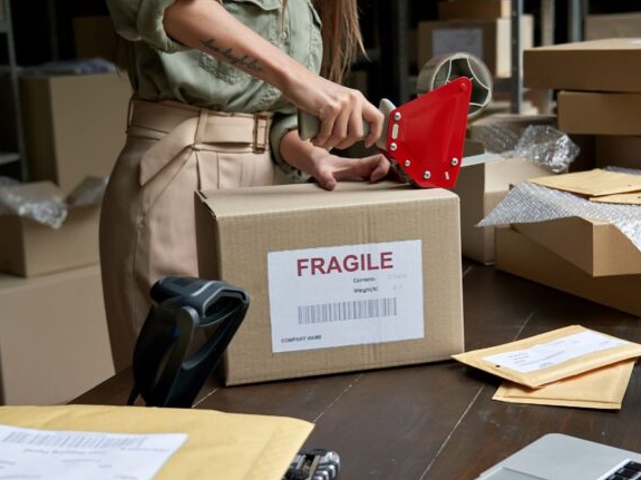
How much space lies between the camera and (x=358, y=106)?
1103 millimetres

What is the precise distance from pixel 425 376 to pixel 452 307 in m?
0.08

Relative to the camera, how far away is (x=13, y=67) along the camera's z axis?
302 cm

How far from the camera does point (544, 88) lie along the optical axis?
1.65 m

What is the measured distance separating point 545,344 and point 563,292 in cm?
25

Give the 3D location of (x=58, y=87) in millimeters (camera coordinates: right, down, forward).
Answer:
(-790, -460, 2921)

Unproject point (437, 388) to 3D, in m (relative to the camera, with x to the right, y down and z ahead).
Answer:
(0.12, 0.15, 0.99)

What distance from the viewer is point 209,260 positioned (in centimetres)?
102

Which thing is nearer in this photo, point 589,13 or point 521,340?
point 521,340

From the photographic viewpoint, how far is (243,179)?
1385 millimetres

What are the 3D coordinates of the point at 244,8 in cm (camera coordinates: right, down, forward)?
(-10, -31, 131)

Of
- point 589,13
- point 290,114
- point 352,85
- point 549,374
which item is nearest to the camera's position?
point 549,374

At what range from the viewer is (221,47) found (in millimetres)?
1157

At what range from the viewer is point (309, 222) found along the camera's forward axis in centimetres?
99

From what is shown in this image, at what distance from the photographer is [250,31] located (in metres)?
1.16

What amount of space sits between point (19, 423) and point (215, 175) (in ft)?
2.20

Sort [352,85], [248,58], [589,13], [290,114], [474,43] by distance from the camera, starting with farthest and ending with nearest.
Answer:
[589,13]
[352,85]
[474,43]
[290,114]
[248,58]

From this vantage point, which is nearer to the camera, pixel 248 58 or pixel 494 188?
pixel 248 58

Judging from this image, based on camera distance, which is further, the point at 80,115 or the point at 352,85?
the point at 352,85

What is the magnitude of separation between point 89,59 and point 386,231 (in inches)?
92.3

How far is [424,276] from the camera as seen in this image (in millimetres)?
1030

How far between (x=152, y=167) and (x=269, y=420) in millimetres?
682

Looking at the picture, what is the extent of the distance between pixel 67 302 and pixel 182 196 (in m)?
1.37
